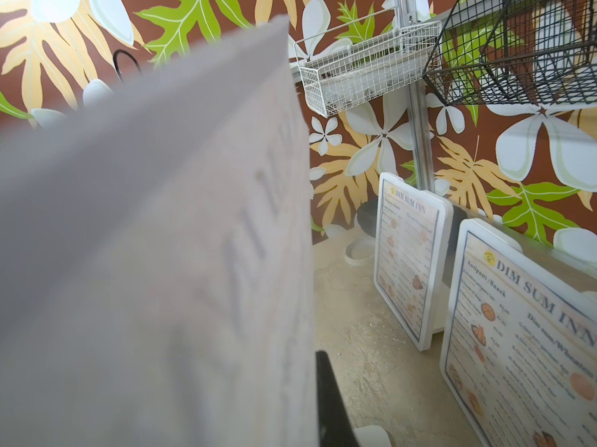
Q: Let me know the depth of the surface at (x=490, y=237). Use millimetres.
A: approx. 211 mm
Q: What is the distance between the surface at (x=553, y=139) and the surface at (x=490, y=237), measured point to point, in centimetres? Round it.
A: approx. 34 cm
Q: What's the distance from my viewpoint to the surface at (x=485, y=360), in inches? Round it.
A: approx. 9 in
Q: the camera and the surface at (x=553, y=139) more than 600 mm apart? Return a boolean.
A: false
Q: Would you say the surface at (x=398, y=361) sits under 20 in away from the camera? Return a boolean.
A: true
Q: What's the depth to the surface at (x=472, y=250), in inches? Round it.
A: approx. 9 in
